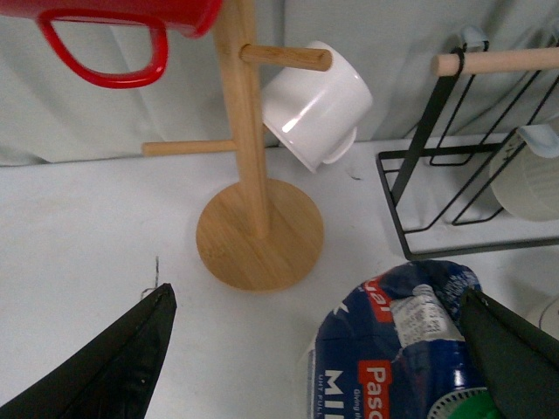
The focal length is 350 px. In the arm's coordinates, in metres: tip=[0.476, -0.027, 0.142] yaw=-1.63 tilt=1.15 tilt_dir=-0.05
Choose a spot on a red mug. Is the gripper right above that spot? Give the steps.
Red mug: pixel (189, 17)
Spot straight below the gripper: (288, 401)
Gap right in the picture ≈ -0.045 m
Gap up in the picture ≈ 0.096 m
Picture right, in the arm's axes = (cos(yaw), sin(yaw)) = (cos(-1.63), sin(-1.63)) = (-0.059, -0.998)
Picture up, in the arm's axes = (-sin(yaw), cos(yaw)) = (0.998, -0.059)
Move = gap right × picture right + gap up × picture up = -0.045 × (-0.059, -0.998) + 0.096 × (0.998, -0.059) = (0.098, 0.039) m
Goal = tip + move = (0.476, -0.027) + (0.098, 0.039) = (0.574, 0.012) m
Length of the move = √(0.098² + 0.039²) = 0.105 m
Lined up (within 0.02 m)? 0.105 ≥ 0.02, so no
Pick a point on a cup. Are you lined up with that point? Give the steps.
Cup: pixel (313, 109)
Spot straight below the gripper: (288, 401)
Gap right in the picture ≈ 0.012 m
Gap up in the picture ≈ 0.147 m
Picture right, in the arm's axes = (cos(yaw), sin(yaw)) = (cos(-1.63), sin(-1.63)) = (-0.059, -0.998)
Picture up, in the arm's axes = (-sin(yaw), cos(yaw)) = (0.998, -0.059)
Move = gap right × picture right + gap up × picture up = 0.012 × (-0.059, -0.998) + 0.147 × (0.998, -0.059) = (0.146, -0.021) m
Goal = tip + move = (0.476, -0.027) + (0.146, -0.021) = (0.622, -0.048) m
Length of the move = √(0.146² + (-0.021)²) = 0.148 m
Lined up (within 0.02 m)? 0.148 ≥ 0.02, so no
